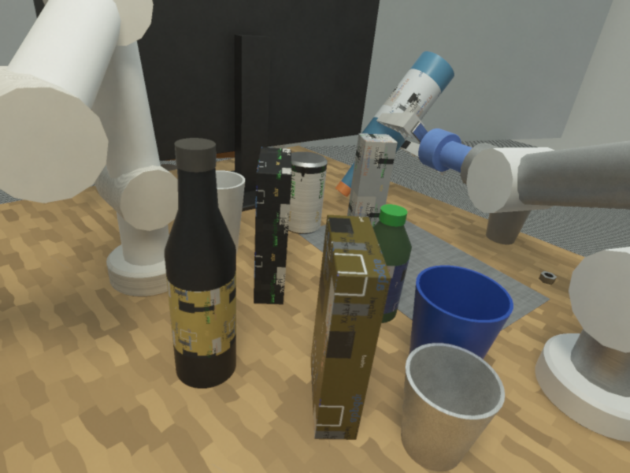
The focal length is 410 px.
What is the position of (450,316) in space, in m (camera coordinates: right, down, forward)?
(0.117, 0.069, 0.358)

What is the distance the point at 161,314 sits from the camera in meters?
0.484

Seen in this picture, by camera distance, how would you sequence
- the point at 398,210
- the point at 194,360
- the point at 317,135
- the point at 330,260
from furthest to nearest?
the point at 317,135, the point at 398,210, the point at 194,360, the point at 330,260

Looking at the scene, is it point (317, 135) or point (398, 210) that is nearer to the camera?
point (398, 210)

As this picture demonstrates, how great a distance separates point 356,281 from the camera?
0.281 metres

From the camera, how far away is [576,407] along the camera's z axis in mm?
394

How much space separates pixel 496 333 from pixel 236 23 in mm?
599

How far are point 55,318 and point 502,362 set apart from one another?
505mm

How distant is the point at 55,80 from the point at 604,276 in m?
0.461

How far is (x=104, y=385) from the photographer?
0.391 m

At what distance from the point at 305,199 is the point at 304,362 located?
28.5 centimetres

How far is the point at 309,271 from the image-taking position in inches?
23.27

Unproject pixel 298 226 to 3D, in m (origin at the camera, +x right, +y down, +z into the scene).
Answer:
(-0.028, -0.016, 0.673)

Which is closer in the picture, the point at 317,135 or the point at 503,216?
the point at 503,216

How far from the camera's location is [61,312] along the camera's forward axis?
0.472 m

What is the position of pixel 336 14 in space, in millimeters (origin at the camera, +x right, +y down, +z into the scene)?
(41, -417, 779)

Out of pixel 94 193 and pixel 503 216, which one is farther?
pixel 94 193

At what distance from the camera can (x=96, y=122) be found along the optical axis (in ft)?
0.883

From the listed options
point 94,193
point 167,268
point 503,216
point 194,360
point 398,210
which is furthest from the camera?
point 94,193

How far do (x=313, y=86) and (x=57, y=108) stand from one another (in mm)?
623

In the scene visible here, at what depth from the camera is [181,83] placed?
2.152ft

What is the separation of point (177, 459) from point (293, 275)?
0.940 feet

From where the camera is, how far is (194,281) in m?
0.337
